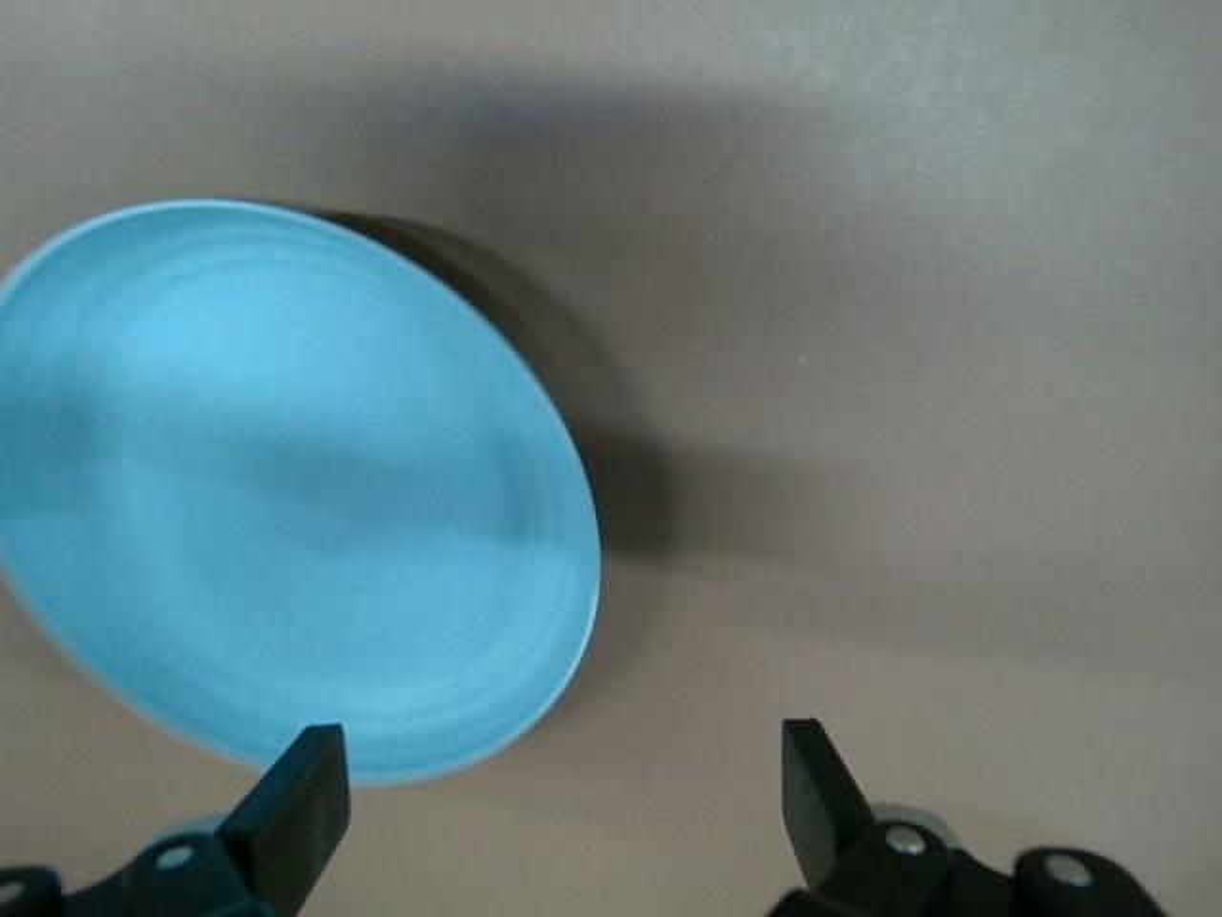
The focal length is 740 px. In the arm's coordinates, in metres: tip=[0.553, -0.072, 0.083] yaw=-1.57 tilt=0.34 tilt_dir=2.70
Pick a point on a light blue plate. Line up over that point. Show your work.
Light blue plate: at (294, 491)
Spot straight below the gripper: (618, 537)
Gap right in the picture ≈ -0.110 m
Gap up in the picture ≈ 0.011 m
Picture right, in the arm's axes = (cos(yaw), sin(yaw)) = (cos(-1.57), sin(-1.57)) = (0.001, -1.000)
Picture up, in the arm's axes = (-sin(yaw), cos(yaw)) = (1.000, 0.001)
Move = gap right × picture right + gap up × picture up = -0.110 × (0.001, -1.000) + 0.011 × (1.000, 0.001) = (0.011, 0.110) m
Target = tip + move = (0.553, -0.072) + (0.011, 0.110) = (0.564, 0.038) m
Length of the move = √(0.011² + 0.110²) = 0.111 m
Already lined up (within 0.02 m)? 0.111 ≥ 0.02, so no
